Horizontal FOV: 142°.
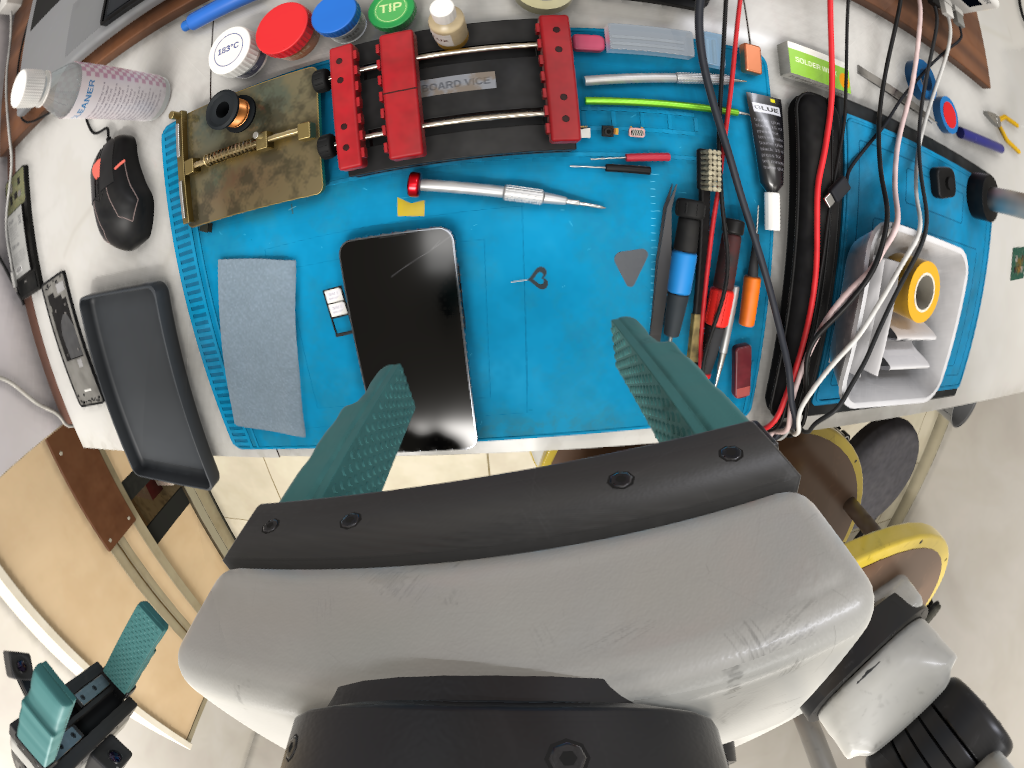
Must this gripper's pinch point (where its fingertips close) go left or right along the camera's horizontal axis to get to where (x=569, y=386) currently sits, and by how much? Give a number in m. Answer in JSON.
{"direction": "right", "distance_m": 0.042}

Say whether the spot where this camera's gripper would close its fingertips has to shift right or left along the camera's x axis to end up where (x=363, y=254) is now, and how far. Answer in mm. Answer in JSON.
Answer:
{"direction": "left", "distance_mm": 91}

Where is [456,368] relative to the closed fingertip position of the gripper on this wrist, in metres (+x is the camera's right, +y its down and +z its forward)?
(-0.035, -0.002, 0.085)

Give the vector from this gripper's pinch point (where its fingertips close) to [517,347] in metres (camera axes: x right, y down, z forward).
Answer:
(0.005, -0.016, 0.090)

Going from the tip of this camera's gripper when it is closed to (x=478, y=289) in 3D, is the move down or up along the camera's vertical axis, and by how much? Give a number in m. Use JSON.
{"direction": "up", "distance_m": 0.052}

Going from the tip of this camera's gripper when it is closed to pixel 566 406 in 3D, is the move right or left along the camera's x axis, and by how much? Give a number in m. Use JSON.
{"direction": "right", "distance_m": 0.041}

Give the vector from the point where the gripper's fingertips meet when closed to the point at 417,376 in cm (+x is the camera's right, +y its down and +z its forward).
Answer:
(-6.2, 0.3, 8.7)

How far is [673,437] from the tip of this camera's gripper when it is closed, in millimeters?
92

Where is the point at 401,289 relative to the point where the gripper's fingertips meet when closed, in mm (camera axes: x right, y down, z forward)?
(-68, -51, 63)

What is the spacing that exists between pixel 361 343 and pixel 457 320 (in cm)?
6.7

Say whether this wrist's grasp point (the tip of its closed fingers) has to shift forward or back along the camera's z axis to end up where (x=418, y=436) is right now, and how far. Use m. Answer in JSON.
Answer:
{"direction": "forward", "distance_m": 0.107}

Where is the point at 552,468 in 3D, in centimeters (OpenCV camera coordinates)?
(0.7, 1.6, 7.5)

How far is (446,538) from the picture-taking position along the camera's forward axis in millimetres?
64

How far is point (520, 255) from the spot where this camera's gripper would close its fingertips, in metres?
0.097

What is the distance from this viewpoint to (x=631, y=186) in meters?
0.230

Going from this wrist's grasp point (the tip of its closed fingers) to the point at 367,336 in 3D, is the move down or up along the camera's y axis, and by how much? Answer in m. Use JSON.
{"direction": "up", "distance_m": 0.023}

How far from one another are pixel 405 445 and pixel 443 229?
156 millimetres

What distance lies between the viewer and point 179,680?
88.2cm

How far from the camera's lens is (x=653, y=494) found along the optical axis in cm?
6.2

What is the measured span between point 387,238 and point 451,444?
5.90 inches
